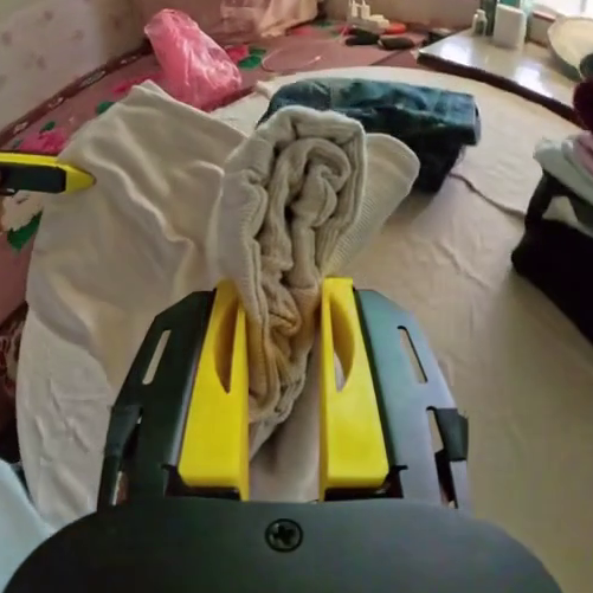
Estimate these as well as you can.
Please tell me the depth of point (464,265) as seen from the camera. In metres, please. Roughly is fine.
0.46 m, roughly.
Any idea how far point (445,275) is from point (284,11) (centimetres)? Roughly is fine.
Looks like 185 cm.
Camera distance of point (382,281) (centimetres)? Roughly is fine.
Estimated at 46 cm.
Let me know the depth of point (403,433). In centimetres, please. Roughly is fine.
Point (403,433) sits about 7 cm away.
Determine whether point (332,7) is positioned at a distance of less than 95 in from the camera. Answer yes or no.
yes
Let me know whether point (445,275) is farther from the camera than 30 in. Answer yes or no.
no
